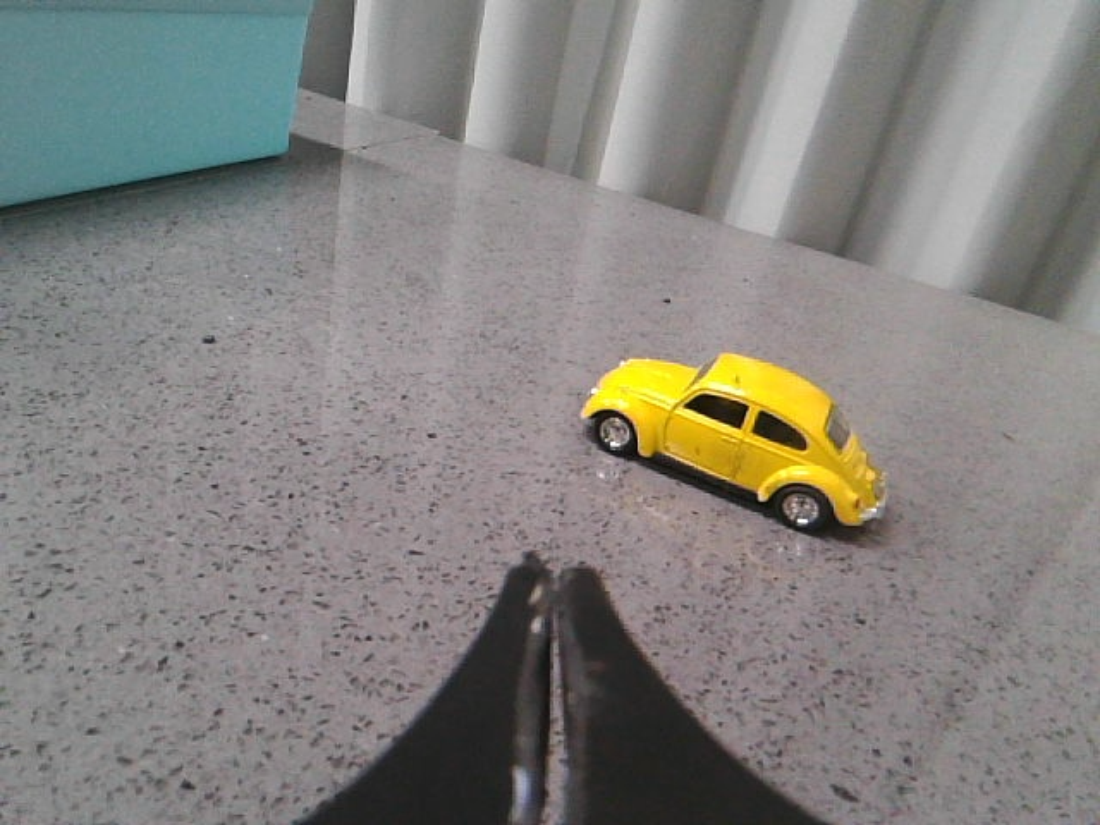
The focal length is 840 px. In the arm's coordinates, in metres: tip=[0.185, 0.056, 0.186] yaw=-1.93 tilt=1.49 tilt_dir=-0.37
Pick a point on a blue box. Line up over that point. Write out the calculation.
Blue box: pixel (121, 90)
Where the gripper would land: below the picture
Gap right in the picture: about -0.211 m
Gap up in the picture: about 0.349 m
Picture right, in the arm's axes = (cos(yaw), sin(yaw)) = (cos(-1.93), sin(-1.93)) = (-0.352, -0.936)
Picture up, in the arm's axes = (-sin(yaw), cos(yaw)) = (0.936, -0.352)
Move = gap right * picture right + gap up * picture up = -0.211 * (-0.352, -0.936) + 0.349 * (0.936, -0.352) = (0.401, 0.075) m
New position = tip + move = (0.185, 0.056) + (0.401, 0.075) = (0.586, 0.131) m
Length of the move = sqrt(0.401^2 + 0.075^2) = 0.408 m
Lined up already (within 0.02 m)? 0.408 >= 0.02, so no
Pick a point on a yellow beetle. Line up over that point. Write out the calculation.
Yellow beetle: pixel (746, 421)
Where the gripper would land: below the picture
Gap right in the picture: about 0.074 m
Gap up in the picture: about 0.159 m
Picture right, in the arm's axes = (cos(yaw), sin(yaw)) = (cos(-1.93), sin(-1.93)) = (-0.352, -0.936)
Picture up, in the arm's axes = (-sin(yaw), cos(yaw)) = (0.936, -0.352)
Move = gap right * picture right + gap up * picture up = 0.074 * (-0.352, -0.936) + 0.159 * (0.936, -0.352) = (0.123, -0.125) m
New position = tip + move = (0.185, 0.056) + (0.123, -0.125) = (0.308, -0.069) m
Length of the move = sqrt(0.123^2 + (-0.125)^2) = 0.175 m
Lined up already (within 0.02 m)? 0.175 >= 0.02, so no
